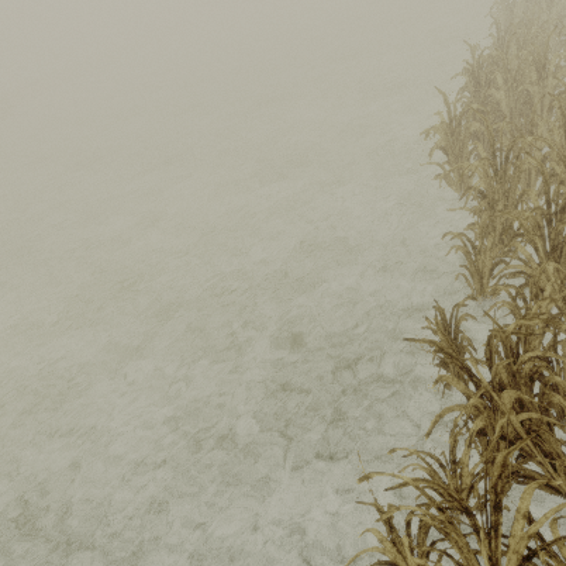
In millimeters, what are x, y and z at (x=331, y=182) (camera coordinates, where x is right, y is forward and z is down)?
(1110, 10071, -2244)

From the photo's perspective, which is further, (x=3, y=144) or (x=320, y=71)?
(x=3, y=144)

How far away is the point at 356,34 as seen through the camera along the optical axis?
25.7 meters

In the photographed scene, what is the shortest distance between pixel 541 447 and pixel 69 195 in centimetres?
1695

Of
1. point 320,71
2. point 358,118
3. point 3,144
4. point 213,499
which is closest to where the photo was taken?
point 213,499

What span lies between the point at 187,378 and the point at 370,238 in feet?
12.2

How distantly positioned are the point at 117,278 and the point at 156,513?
19.5ft

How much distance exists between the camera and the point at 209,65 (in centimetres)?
3468

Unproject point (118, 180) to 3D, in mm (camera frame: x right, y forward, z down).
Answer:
(-5648, 16049, -3534)

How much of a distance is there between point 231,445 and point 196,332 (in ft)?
7.86

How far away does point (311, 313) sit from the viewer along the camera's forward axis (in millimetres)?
6463

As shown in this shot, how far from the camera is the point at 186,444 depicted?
5.26 metres

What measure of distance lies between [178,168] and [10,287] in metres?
6.32

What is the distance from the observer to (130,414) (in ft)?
19.7

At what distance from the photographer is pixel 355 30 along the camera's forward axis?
27.2 m

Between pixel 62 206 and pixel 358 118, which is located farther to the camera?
pixel 62 206

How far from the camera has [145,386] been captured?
638 centimetres

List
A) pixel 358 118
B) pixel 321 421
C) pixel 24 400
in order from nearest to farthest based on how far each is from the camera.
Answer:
pixel 321 421 → pixel 24 400 → pixel 358 118

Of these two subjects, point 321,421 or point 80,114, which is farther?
point 80,114

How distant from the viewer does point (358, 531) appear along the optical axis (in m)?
3.79

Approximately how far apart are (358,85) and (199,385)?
45.9ft

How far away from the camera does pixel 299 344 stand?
6.01 metres

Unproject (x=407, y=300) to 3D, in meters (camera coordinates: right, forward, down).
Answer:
(1.69, 5.99, 0.24)
